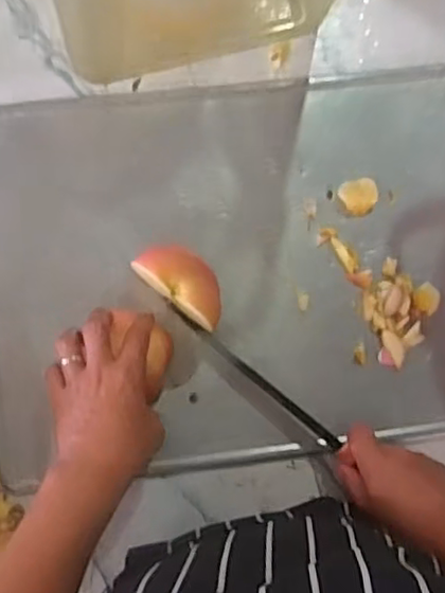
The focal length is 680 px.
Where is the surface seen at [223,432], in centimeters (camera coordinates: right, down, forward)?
(0.1, 12.0, 58.9)

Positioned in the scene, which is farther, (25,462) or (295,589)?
(25,462)

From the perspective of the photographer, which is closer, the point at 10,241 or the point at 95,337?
the point at 95,337

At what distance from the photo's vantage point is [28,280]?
58.9 centimetres

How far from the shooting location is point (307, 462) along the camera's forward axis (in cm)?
59.7

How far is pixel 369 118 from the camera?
662mm

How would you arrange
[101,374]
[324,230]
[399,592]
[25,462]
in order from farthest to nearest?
1. [324,230]
2. [25,462]
3. [101,374]
4. [399,592]

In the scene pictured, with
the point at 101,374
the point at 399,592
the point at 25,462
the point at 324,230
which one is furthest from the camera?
the point at 324,230

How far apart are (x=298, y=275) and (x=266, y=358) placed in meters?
0.080

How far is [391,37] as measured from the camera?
2.210ft

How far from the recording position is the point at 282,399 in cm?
59.3

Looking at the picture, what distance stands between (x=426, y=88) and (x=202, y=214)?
24.1cm

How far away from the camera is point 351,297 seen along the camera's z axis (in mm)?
622

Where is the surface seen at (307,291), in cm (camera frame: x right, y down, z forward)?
(7.6, -0.3, 62.1)

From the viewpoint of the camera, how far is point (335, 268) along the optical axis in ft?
2.051

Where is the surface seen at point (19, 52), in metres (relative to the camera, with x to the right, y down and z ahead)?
(-0.179, -0.211, 0.633)

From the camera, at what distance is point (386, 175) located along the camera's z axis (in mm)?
648

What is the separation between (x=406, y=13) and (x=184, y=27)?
0.211 metres

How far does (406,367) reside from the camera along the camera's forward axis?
614mm

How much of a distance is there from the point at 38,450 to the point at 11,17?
0.380 metres

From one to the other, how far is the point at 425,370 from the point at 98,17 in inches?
15.77

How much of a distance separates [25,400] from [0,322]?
0.071 m

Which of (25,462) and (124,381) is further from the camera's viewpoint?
(25,462)
